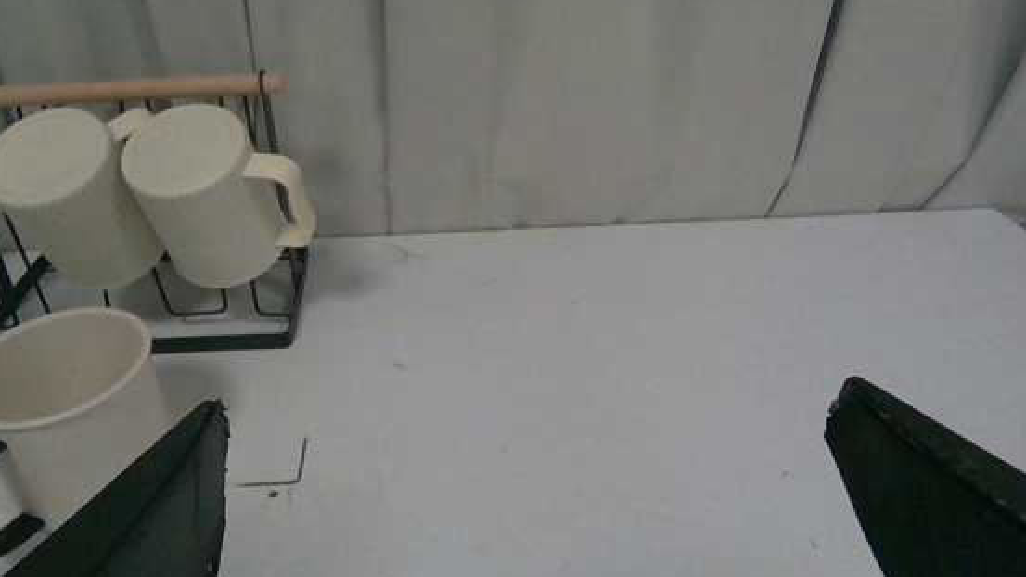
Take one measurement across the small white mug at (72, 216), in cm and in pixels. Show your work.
True size ≈ 11.6 cm
Edge pixels: (61, 107), (79, 284)
Apparent size = √((79 - 61)² + (284 - 107)²) = 178 px
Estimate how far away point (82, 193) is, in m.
0.421
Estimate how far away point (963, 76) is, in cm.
59.3
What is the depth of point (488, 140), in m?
0.604
